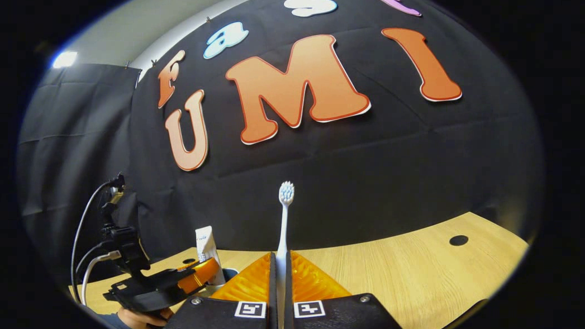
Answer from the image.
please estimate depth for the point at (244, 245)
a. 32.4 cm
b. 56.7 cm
b.
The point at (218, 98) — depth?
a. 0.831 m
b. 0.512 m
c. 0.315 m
b.
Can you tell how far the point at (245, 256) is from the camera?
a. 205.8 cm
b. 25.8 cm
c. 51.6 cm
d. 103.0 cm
c.
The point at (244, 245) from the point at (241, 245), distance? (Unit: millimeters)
13 mm
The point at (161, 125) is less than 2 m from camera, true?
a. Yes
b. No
a.
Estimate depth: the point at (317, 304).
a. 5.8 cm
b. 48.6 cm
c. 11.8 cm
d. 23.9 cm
a.
